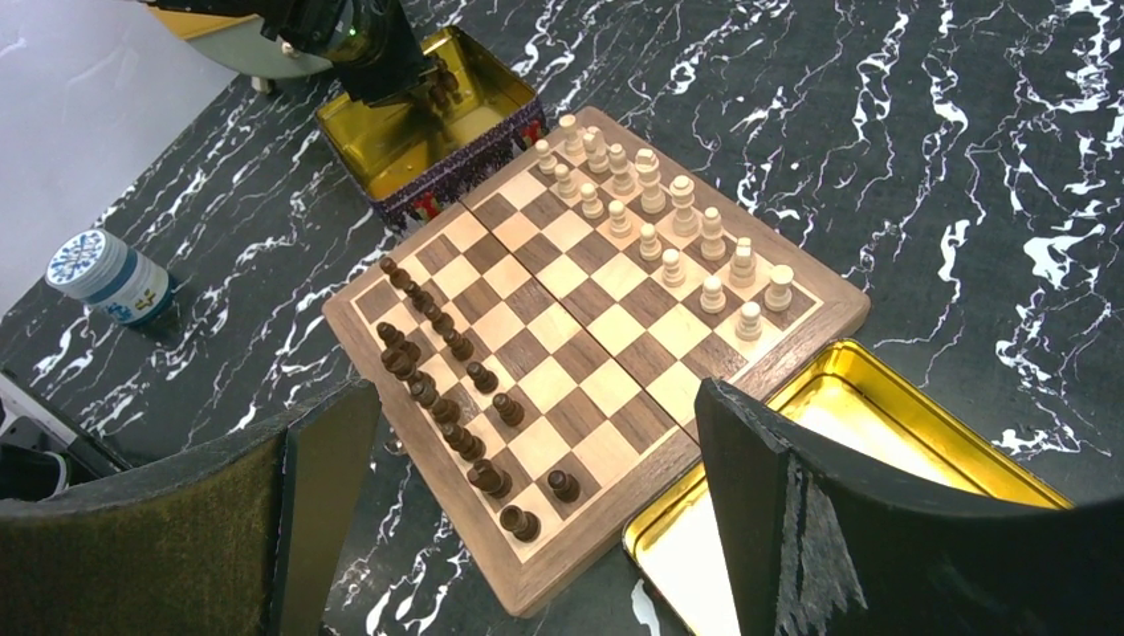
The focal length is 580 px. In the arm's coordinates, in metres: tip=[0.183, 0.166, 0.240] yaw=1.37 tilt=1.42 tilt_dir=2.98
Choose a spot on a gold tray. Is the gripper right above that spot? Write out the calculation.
Gold tray: pixel (844, 396)
Spot straight below the gripper: (650, 543)
Gap right in the picture ≈ 0.124 m
Gap up in the picture ≈ 0.076 m
Picture right, in the arm's axes = (cos(yaw), sin(yaw)) = (cos(1.37), sin(1.37)) = (0.199, 0.980)
Picture up, in the arm's axes = (-sin(yaw), cos(yaw)) = (-0.980, 0.199)
Move = gap right · picture right + gap up · picture up = 0.124 · (0.199, 0.980) + 0.076 · (-0.980, 0.199) = (-0.050, 0.137) m
New position = tip + move = (0.183, 0.166) + (-0.050, 0.137) = (0.133, 0.303) m
Length of the move = √((-0.050)² + 0.137²) = 0.146 m
Lined up (within 0.02 m)? 0.146 ≥ 0.02, so no
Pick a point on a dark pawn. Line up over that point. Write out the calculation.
Dark pawn: pixel (517, 520)
Spot straight below the gripper: (650, 543)
Gap right in the picture ≈ -0.065 m
Gap up in the picture ≈ 0.008 m
Picture right, in the arm's axes = (cos(yaw), sin(yaw)) = (cos(1.37), sin(1.37)) = (0.199, 0.980)
Picture up, in the arm's axes = (-sin(yaw), cos(yaw)) = (-0.980, 0.199)
Move = gap right · picture right + gap up · picture up = -0.065 · (0.199, 0.980) + 0.008 · (-0.980, 0.199) = (-0.021, -0.062) m
New position = tip + move = (0.183, 0.166) + (-0.021, -0.062) = (0.162, 0.104) m
Length of the move = √((-0.021)² + (-0.062)²) = 0.065 m
Lined up to begin with (within 0.02 m)? 0.065 ≥ 0.02, so no
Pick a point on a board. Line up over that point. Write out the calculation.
Board: pixel (598, 343)
Spot straight below the gripper: (650, 543)
Gap right in the picture ≈ -0.020 m
Gap up in the picture ≈ 0.124 m
Picture right, in the arm's axes = (cos(yaw), sin(yaw)) = (cos(1.37), sin(1.37)) = (0.199, 0.980)
Picture up, in the arm's axes = (-sin(yaw), cos(yaw)) = (-0.980, 0.199)
Move = gap right · picture right + gap up · picture up = -0.020 · (0.199, 0.980) + 0.124 · (-0.980, 0.199) = (-0.126, 0.005) m
New position = tip + move = (0.183, 0.166) + (-0.126, 0.005) = (0.057, 0.171) m
Length of the move = √((-0.126)² + 0.005²) = 0.126 m
Lined up to begin with (within 0.02 m)? 0.126 ≥ 0.02, so no
